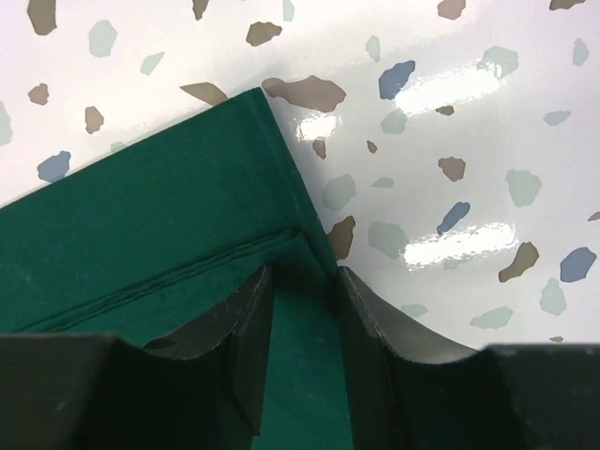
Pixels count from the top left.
lateral correction for the cloth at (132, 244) ... left
